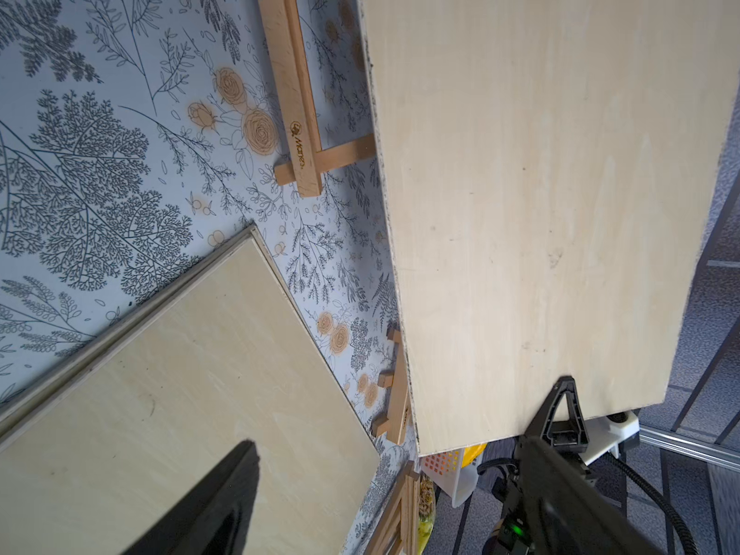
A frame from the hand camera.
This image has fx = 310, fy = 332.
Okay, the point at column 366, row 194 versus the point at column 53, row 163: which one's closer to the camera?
point at column 53, row 163

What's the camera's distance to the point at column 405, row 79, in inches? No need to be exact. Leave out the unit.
9

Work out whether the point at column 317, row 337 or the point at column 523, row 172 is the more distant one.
point at column 317, row 337

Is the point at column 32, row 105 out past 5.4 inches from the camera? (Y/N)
Y

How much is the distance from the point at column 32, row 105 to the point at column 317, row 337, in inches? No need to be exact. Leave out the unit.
12

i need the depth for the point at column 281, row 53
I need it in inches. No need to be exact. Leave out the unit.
11

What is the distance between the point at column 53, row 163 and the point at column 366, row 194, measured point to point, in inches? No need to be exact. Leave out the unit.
13

